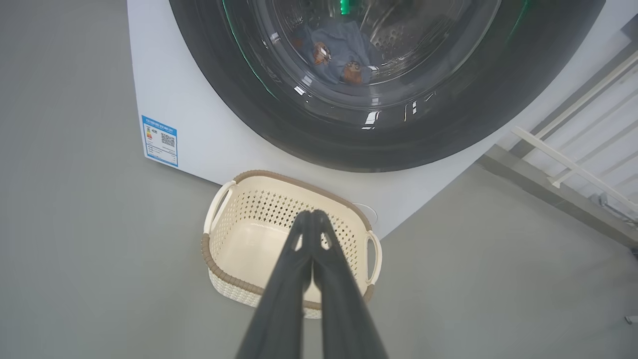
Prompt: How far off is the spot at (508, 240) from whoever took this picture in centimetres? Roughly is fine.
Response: 87cm

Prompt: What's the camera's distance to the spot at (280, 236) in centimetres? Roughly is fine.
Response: 53cm

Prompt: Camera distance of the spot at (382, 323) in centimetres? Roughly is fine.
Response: 47cm

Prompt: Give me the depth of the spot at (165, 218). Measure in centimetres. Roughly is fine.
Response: 45cm

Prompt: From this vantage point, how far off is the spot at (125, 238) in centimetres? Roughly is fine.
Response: 40cm

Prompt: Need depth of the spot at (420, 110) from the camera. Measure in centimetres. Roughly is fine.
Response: 33cm

